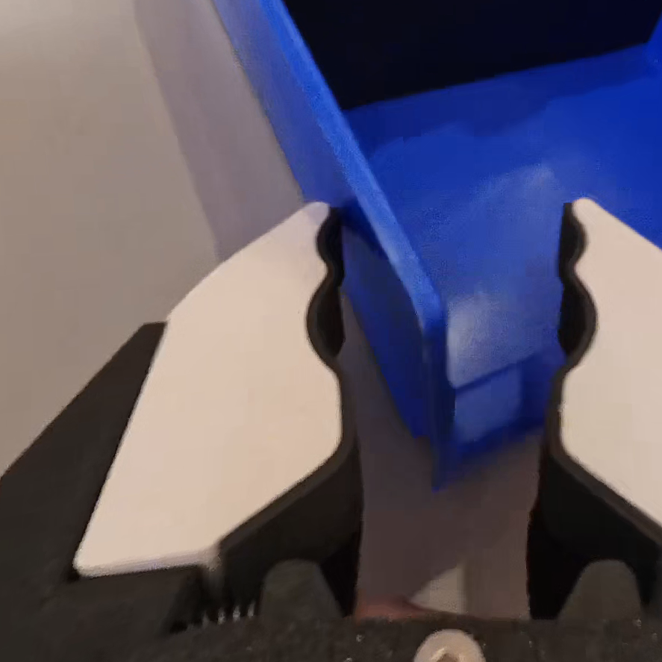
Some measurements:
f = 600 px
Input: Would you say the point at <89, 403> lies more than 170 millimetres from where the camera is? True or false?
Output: False
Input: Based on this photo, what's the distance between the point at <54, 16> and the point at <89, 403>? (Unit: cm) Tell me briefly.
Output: The Euclidean distance from the point at <54, 16> to the point at <89, 403> measures 23.3 centimetres.
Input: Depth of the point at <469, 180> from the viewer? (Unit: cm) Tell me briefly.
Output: The point at <469, 180> sits 22.0 centimetres from the camera.
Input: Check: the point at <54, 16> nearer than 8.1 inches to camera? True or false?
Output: False
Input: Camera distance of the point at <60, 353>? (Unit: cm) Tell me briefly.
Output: Looking through the camera, the point at <60, 353> is about 19.8 centimetres away.
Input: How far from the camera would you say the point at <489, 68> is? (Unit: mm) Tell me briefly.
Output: Relative to the camera, the point at <489, 68> sits at a depth of 237 millimetres.
